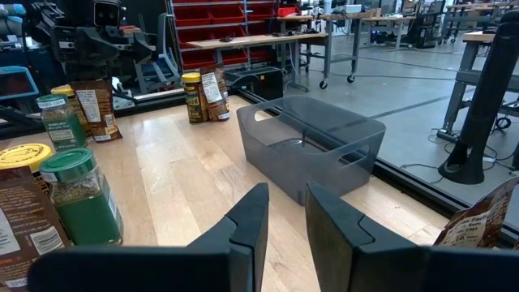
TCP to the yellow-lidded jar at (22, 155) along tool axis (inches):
6
